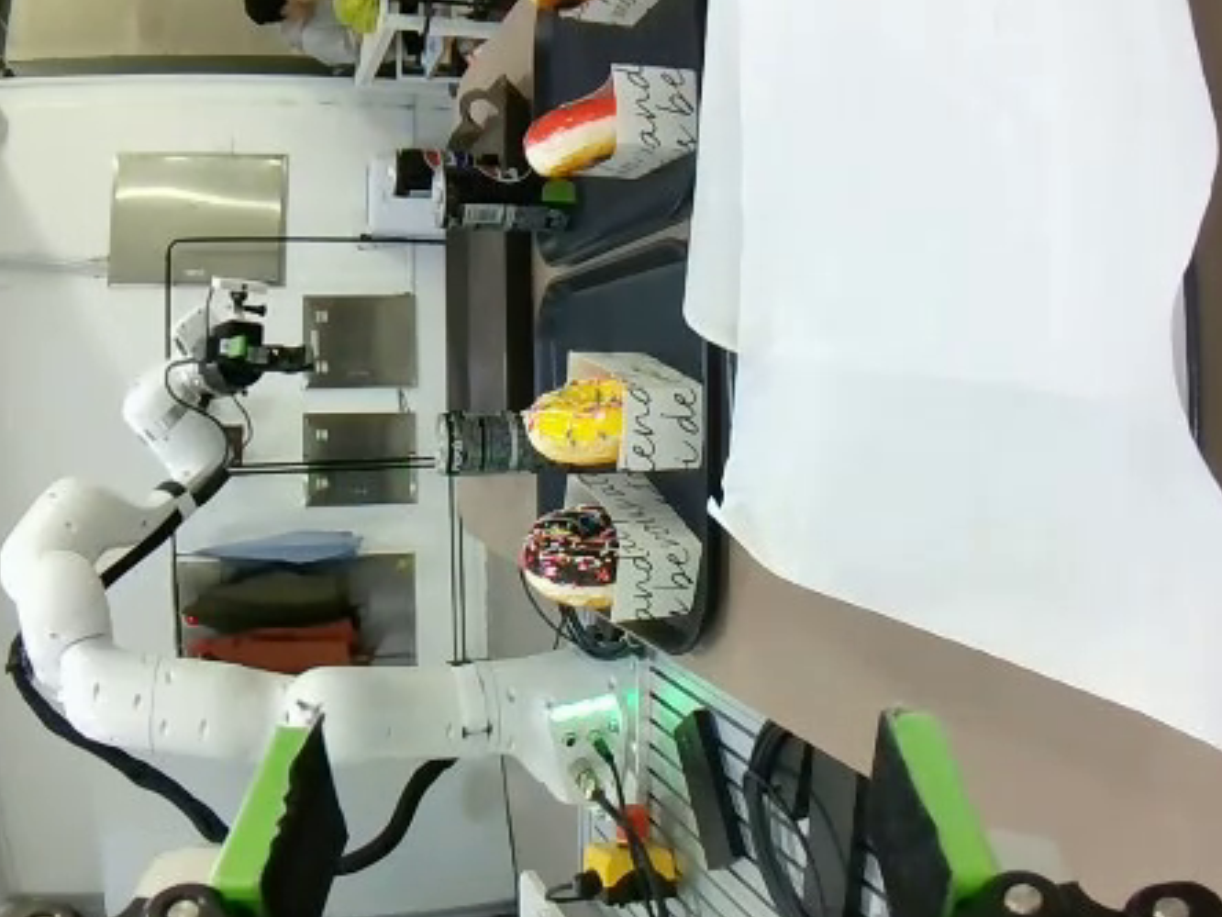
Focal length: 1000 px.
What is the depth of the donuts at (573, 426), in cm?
57.1
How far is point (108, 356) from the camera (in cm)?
339.3
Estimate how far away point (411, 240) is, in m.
3.802
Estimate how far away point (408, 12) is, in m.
2.675
